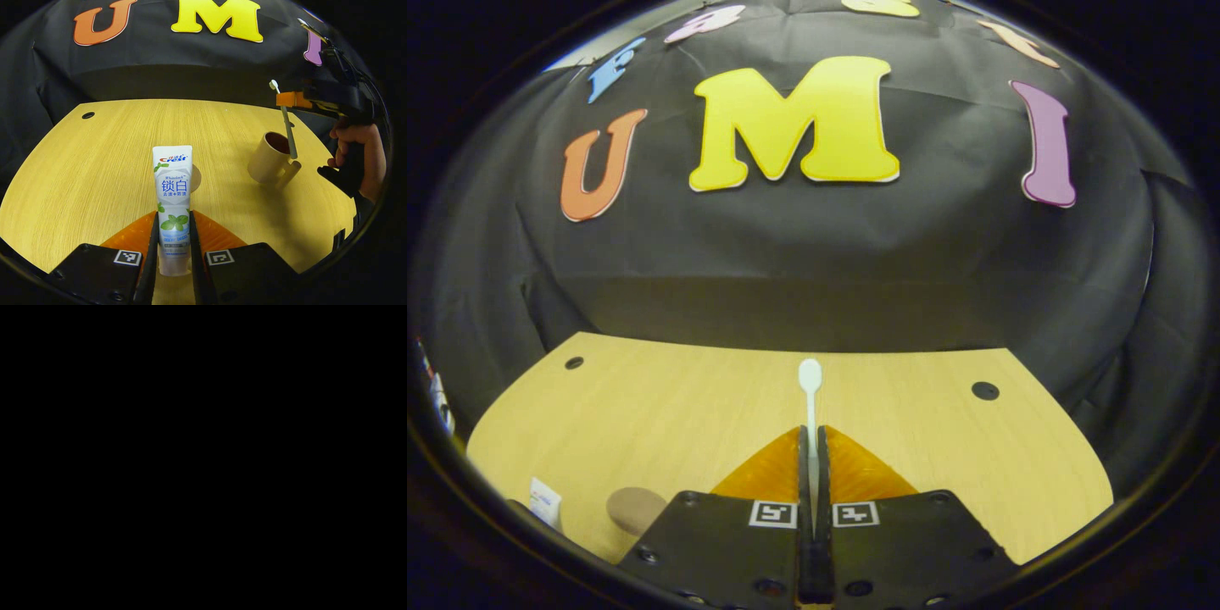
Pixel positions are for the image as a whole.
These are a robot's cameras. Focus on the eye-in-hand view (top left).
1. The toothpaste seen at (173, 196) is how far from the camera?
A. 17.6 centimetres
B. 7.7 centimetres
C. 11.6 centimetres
C
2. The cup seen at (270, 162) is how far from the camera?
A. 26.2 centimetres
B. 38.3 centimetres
A
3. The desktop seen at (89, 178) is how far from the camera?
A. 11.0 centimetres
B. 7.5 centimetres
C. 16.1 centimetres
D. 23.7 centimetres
D
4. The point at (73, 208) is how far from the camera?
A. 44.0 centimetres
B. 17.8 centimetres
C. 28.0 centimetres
B
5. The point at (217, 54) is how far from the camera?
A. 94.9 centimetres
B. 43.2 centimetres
B
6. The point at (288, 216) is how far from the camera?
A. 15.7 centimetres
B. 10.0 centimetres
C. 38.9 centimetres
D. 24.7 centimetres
D
